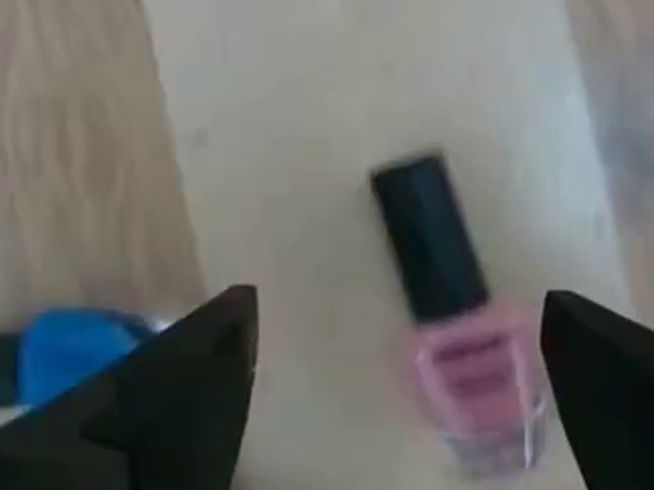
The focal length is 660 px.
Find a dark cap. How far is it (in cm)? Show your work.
Pixel: (444, 282)
Edge pixels: (403, 163), (454, 314)
Size in pixels = √((454 − 403)² + (314 − 163)²) = 159 px
Physical size ≈ 3.4 cm
Depth = focal length × physical size / size in pixels = 660 × 3.4 / 159 = 14.1 cm
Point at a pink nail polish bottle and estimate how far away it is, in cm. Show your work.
Pixel: (474, 369)
Edge pixels: (436, 156), (494, 473)
Size in pixels = √((494 − 436)² + (473 − 156)²) = 322 px
Physical size ≈ 6.9 cm
Depth = focal length × physical size / size in pixels = 660 × 6.9 / 322 = 14.1 cm
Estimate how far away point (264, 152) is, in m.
0.147
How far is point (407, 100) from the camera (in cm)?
14.4
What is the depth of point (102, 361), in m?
0.135
